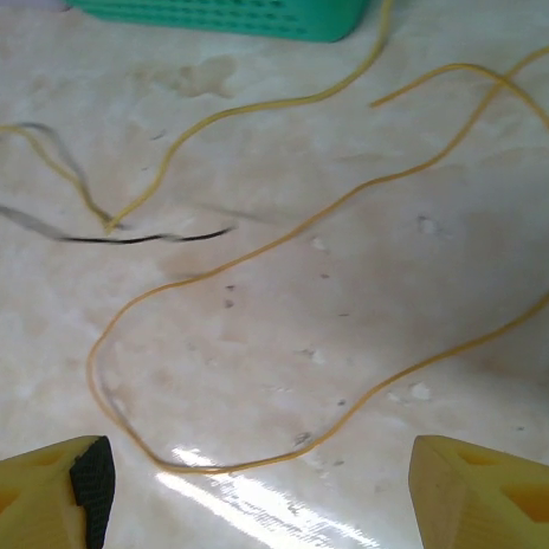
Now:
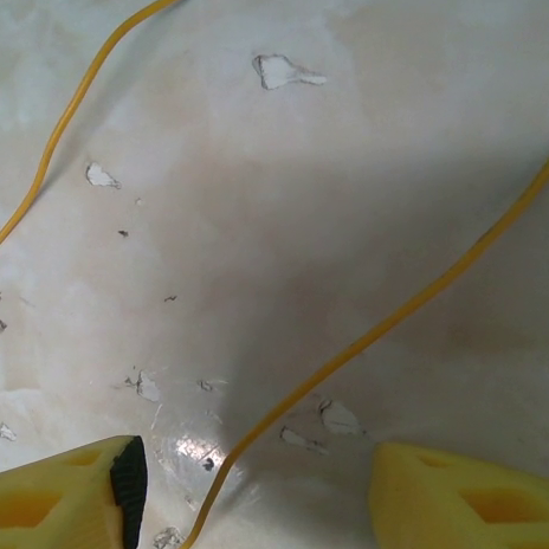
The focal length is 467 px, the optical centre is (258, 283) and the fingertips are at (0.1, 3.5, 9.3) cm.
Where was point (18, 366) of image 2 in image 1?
[234, 328]
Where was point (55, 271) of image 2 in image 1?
[275, 284]
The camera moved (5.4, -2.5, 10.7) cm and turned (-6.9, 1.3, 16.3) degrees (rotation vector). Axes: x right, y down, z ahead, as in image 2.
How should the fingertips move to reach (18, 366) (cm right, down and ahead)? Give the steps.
Match in image 1: (234, 328)
Lens distortion: small
Without the rotation = (234, 328) rotated by (6.9, -1.3, -16.3) degrees = (229, 279)
Shift in x = 229 - 18 = 211 px
Pixels from centre = 229 - 258 = -29 px
Depth = (focal length * move right - pixels from centre * move ahead) / shift = (467 * 5.4 - (-29) * 10.7) / 211 = (2521.8 - (-310.3)) / 211 = 2832.1 / 211 = 13.4 cm
Right of the camera = (x - centre x) * depth / focal length = (18 - 258) * 13.4 / 467 = -6.9 cm
Down from the camera = (y - centre y) * depth / focal length = (366 - 283) * 13.4 / 467 = 2.4 cm
From the fingertips = (right, down, depth) - fingertips = (-6.9, 2.4, 13.4) - (0.1, 3.5, 9.3) = (-7.0, -1.1, 4.1) cm
Between the fingers? no
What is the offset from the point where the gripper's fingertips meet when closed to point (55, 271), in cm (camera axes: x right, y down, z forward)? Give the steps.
Match in image 1: (275, 284)
Lens distortion: small
Without the rotation = (275, 284) rotated by (6.9, -1.3, -16.3) degrees = (256, 225)
Shift in x = 256 - 55 = 201 px
Pixels from centre = 256 - 258 = -2 px
Depth = (focal length * move right - pixels from centre * move ahead) / shift = (467 * 5.4 - (-2) * 10.7) / 201 = (2521.8 - (-21.4)) / 201 = 2543.2 / 201 = 12.7 cm
Right of the camera = (x - centre x) * depth / focal length = (55 - 258) * 12.7 / 467 = -5.5 cm
Down from the camera = (y - centre y) * depth / focal length = (271 - 283) * 12.7 / 467 = -0.3 cm
From the fingertips = (right, down, depth) - fingertips = (-5.5, -0.3, 12.7) - (0.1, 3.5, 9.3) = (-5.6, -3.8, 3.4) cm
Between the fingers? no
